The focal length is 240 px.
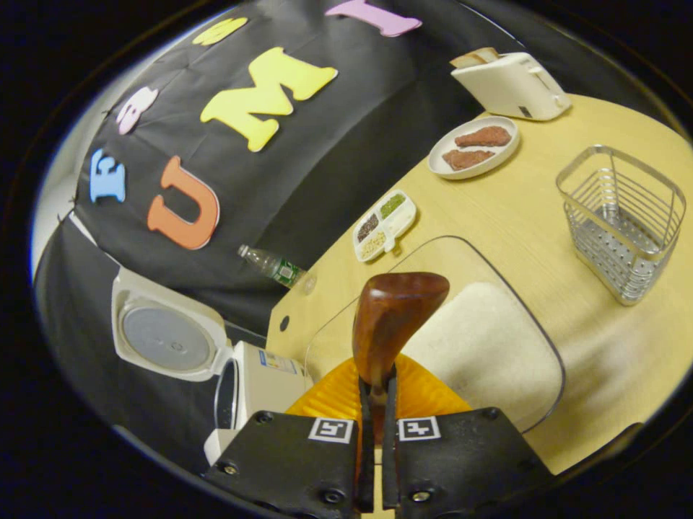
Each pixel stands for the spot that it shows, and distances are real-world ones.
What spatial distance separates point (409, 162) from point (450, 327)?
52.3 centimetres

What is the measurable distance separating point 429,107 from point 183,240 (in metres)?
0.930

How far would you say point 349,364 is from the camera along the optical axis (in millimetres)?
123

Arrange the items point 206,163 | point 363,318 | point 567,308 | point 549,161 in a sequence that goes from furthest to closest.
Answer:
point 206,163 > point 549,161 > point 567,308 > point 363,318

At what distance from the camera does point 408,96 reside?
459mm

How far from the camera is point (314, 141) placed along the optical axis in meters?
0.547

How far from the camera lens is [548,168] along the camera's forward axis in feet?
0.692

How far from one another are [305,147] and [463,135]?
1.322ft

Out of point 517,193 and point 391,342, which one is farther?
point 517,193

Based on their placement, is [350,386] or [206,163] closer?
[350,386]

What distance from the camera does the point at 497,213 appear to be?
10.38 inches

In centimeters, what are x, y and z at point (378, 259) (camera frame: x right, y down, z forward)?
(6.2, -0.1, 44.4)

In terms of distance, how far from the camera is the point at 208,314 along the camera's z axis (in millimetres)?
315

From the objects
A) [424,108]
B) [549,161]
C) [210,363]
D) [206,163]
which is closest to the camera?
[549,161]

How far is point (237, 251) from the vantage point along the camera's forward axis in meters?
0.727

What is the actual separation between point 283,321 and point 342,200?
446mm

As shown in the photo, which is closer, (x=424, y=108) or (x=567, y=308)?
(x=567, y=308)

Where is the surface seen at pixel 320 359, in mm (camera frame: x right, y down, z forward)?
(-54, 216, 405)

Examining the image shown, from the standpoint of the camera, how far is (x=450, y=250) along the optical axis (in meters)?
0.306

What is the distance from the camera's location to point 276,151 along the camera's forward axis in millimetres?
562

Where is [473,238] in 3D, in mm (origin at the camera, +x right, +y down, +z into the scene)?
(171, -33, 280)

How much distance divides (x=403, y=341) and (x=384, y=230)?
1.306 ft

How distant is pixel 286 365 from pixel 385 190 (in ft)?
1.776
